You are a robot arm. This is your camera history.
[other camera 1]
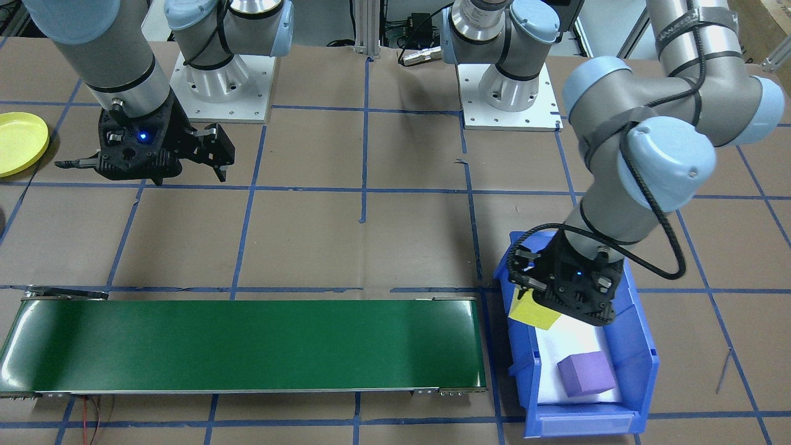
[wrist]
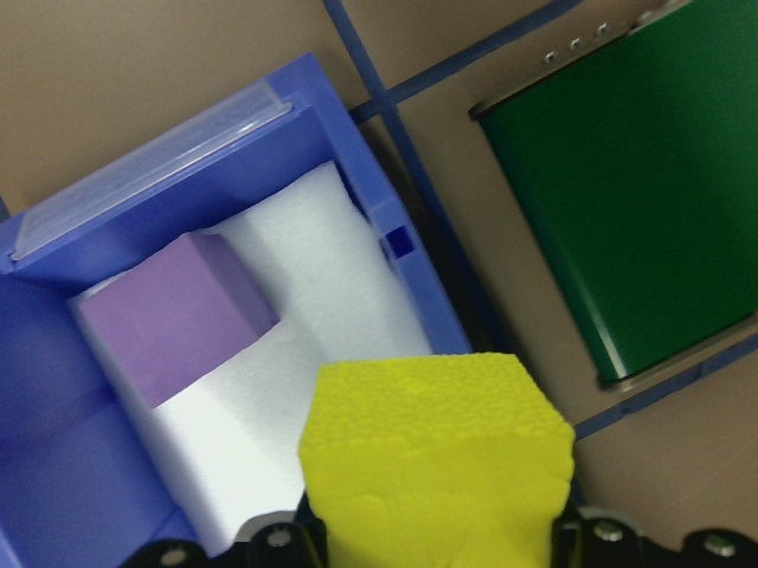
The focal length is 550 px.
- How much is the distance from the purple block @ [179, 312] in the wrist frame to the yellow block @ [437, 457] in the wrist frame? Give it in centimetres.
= 16.9
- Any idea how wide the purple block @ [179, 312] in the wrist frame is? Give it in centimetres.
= 7.7
